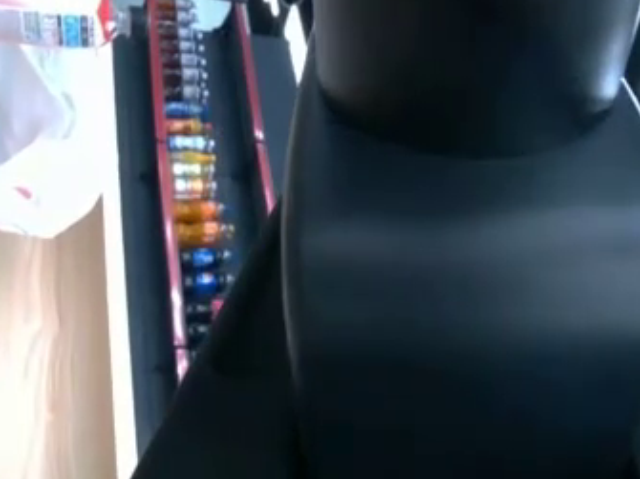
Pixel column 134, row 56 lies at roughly 105.7 in from the camera.
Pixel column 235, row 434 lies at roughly 3.0 in from the camera.
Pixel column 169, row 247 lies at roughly 94.4 in from the camera.
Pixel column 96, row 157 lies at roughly 27.0 in from the camera.
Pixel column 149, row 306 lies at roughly 94.6 in from the camera.
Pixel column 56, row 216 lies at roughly 24.5 in from the camera.
